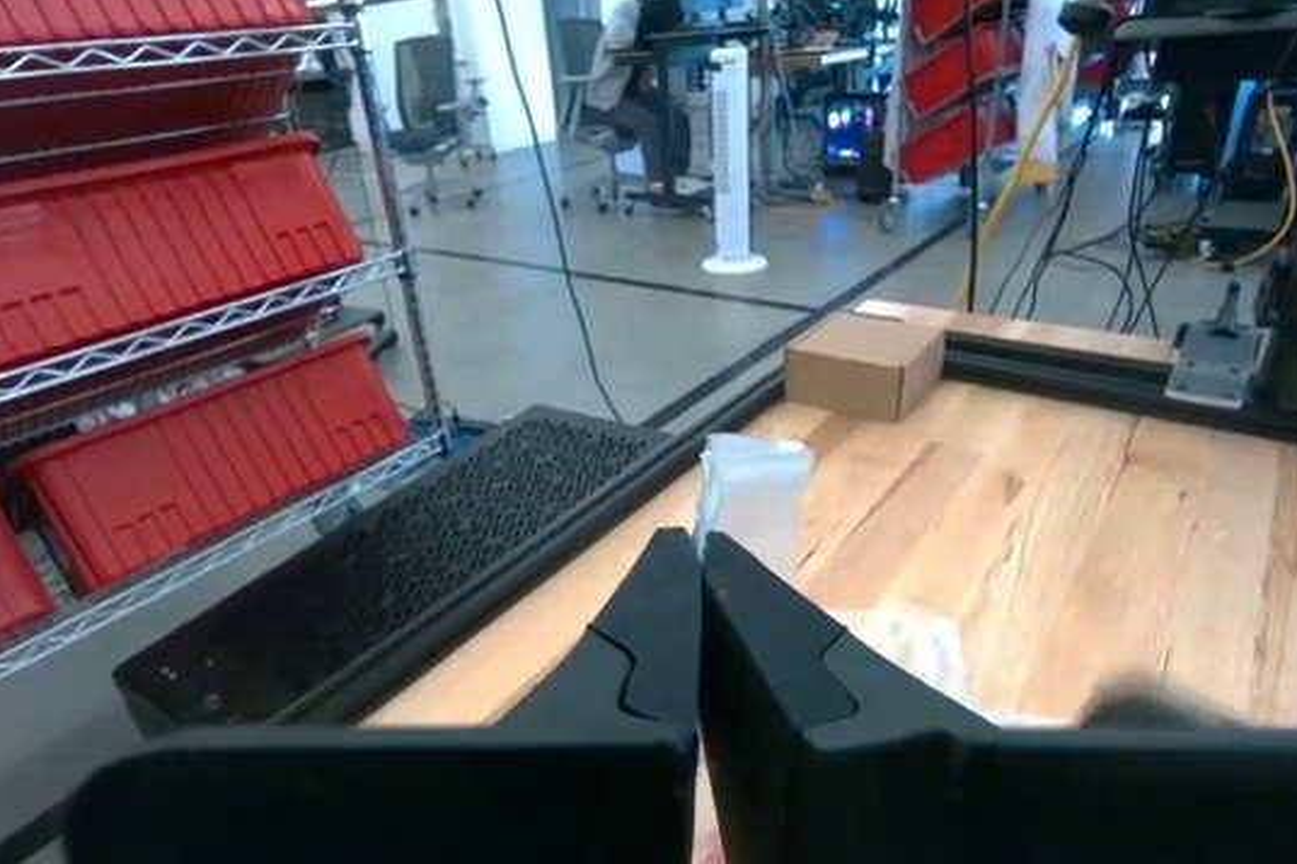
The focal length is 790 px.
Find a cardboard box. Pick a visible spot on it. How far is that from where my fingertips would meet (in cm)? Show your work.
Where the fingertips would meet: at (693, 572), depth ≈ 11.0 cm
Cardboard box: at (865, 364), depth ≈ 65.1 cm
Ahead = object depth − fingertip depth = 65.1 − 11.0 = 54.1 cm
Right of the fingertips ≈ 19.3 cm
Down from the fingertips ≈ -7.9 cm
Distance = √(ahead² + right² + down²) = √(54.1² + 19.3² + (-7.9)²) = 58.0 cm
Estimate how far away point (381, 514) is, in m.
0.875
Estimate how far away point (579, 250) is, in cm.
415.9
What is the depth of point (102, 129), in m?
1.021
